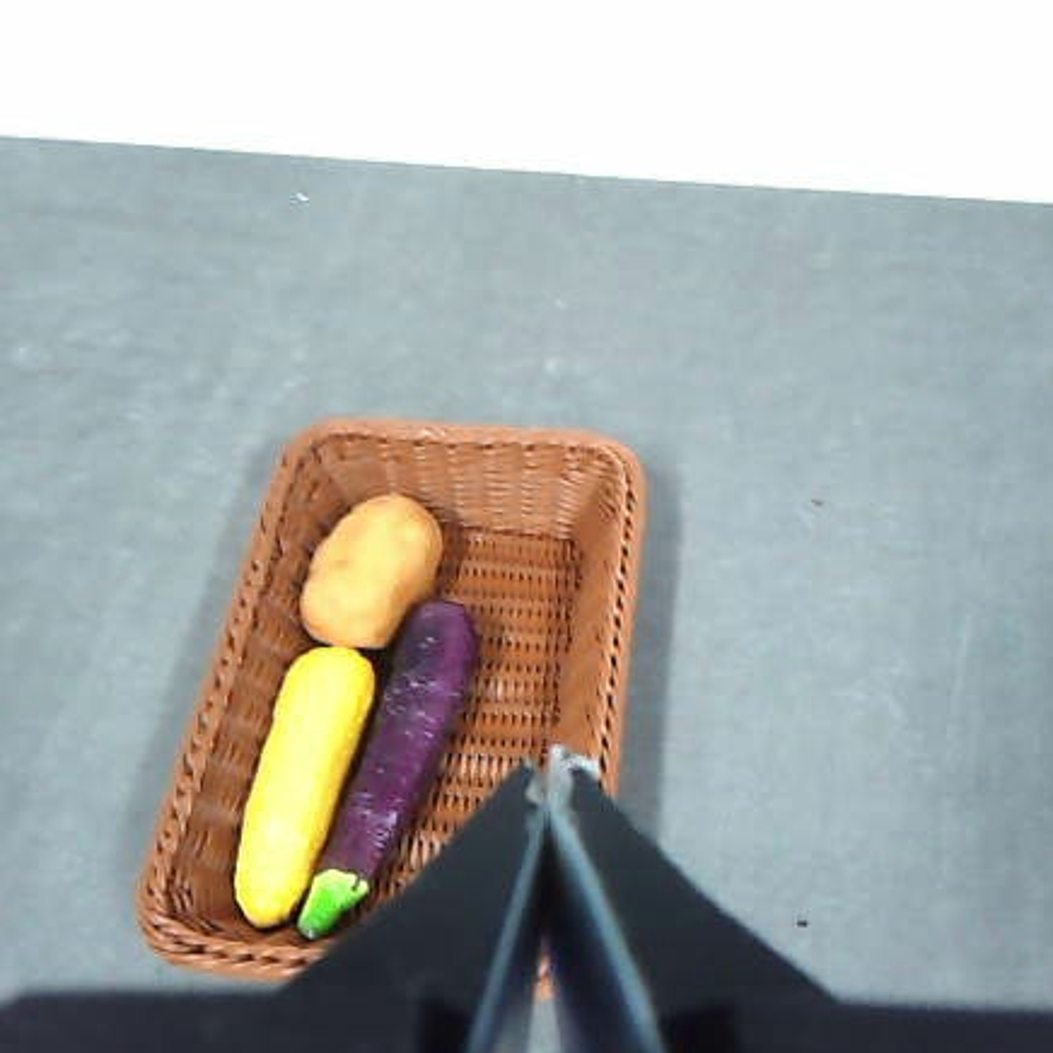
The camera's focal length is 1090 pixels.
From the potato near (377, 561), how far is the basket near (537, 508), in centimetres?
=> about 10.3 cm
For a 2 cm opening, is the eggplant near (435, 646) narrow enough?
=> no
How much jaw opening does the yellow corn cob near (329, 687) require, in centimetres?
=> about 3.6 cm
